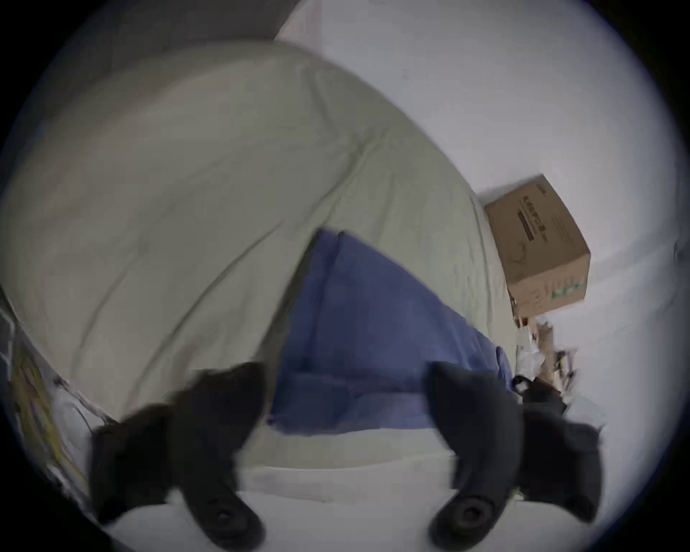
3D distance between the spot at x=478, y=121 and the spot at x=441, y=143: 249mm
the spot at x=483, y=274 vs the spot at x=441, y=143 farther: the spot at x=441, y=143
the spot at x=478, y=121 depth estimate: 672mm
